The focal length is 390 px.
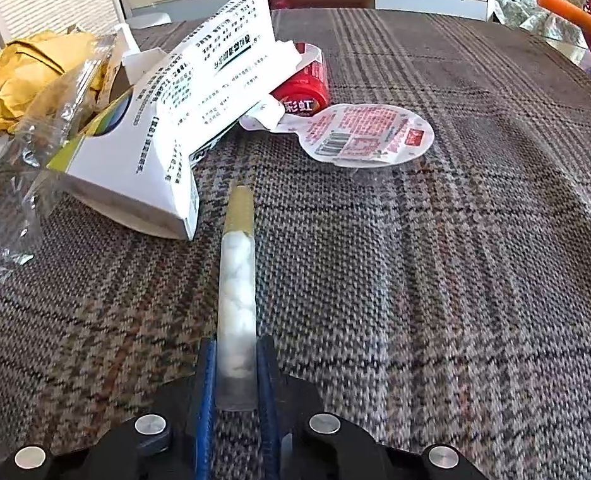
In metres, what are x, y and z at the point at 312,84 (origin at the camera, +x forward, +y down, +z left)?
(0.216, -0.091, -0.012)

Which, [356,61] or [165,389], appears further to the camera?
[356,61]

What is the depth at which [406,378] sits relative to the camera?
12.1cm

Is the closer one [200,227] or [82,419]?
[82,419]

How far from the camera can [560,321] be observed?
130 mm

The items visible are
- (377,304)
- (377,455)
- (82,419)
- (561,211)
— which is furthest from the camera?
(561,211)

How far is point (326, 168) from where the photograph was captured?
0.658ft

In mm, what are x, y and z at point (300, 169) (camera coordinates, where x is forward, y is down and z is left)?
(202, -36, -3)

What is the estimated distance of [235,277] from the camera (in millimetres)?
134

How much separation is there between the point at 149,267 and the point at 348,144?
11.0 cm

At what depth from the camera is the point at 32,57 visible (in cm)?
18.7

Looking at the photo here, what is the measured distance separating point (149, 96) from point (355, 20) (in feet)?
1.20

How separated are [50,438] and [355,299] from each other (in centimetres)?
12.3

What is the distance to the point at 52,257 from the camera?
16.5 cm

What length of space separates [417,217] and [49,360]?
6.64 inches

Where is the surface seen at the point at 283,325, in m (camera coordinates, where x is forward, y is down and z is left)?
(0.137, 0.030, 0.004)

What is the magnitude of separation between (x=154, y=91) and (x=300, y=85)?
100 millimetres

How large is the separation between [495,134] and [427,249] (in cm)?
12.4

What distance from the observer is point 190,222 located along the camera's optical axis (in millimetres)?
150

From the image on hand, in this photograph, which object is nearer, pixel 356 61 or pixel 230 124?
pixel 230 124

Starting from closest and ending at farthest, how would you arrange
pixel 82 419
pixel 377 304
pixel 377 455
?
pixel 377 455 < pixel 82 419 < pixel 377 304

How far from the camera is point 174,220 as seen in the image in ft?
0.48

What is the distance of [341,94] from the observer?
0.859 ft
